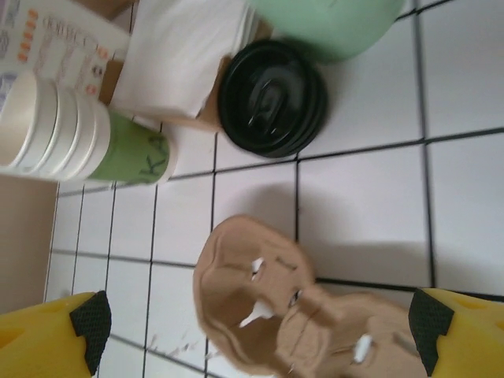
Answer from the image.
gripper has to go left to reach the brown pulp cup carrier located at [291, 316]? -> No
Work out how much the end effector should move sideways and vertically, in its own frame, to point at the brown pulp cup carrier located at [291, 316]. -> 2.4 cm right and 9.5 cm down
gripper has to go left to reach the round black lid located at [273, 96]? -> No
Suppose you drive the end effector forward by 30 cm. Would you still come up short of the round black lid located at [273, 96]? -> No
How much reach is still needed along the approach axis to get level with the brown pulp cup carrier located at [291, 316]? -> 8.1 cm
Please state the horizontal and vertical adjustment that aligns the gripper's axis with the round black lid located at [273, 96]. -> 1.5 cm right and 2.8 cm up
